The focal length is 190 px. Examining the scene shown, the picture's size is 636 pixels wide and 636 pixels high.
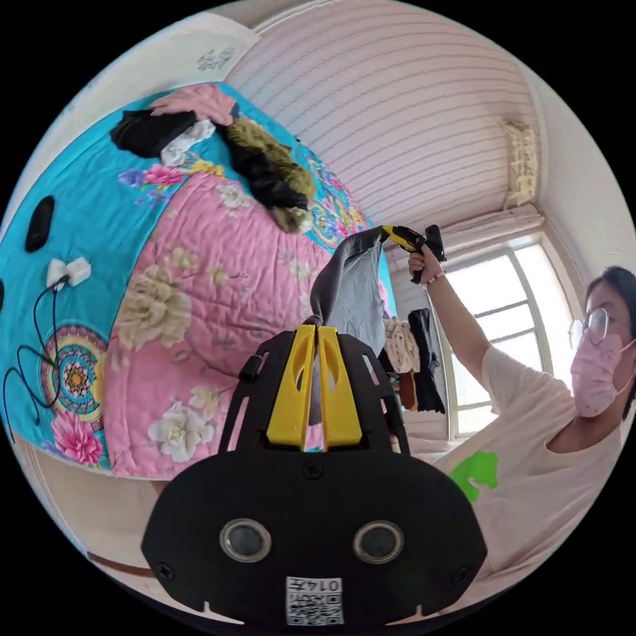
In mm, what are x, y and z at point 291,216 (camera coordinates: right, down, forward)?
(-104, -386, 607)

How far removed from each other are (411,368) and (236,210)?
39.62 inches

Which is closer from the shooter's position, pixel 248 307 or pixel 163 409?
pixel 163 409

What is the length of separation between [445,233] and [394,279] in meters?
0.851

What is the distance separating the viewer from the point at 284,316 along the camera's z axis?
0.533 metres

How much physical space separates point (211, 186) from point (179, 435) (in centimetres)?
63.3

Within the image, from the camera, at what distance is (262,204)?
0.566 metres

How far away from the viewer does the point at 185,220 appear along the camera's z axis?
336mm

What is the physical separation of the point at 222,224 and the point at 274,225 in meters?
0.216

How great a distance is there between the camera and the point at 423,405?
36.39 inches

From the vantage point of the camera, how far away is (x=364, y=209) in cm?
168.7

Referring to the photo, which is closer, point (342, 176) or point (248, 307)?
point (248, 307)

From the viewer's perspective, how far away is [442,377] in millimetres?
1647

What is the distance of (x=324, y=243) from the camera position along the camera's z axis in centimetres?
84.0

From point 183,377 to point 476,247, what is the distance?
259.1cm

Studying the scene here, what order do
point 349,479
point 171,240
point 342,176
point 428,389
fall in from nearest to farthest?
point 349,479 < point 171,240 < point 428,389 < point 342,176

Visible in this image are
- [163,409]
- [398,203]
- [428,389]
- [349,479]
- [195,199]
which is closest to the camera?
[349,479]

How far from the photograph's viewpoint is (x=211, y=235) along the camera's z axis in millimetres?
387

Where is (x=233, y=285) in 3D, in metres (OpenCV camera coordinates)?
(-0.209, -0.093, 0.418)

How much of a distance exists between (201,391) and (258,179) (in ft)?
2.172

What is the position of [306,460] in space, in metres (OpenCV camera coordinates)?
(-0.004, 0.042, 0.048)

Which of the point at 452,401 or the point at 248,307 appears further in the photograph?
the point at 452,401

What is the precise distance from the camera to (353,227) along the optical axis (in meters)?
1.255
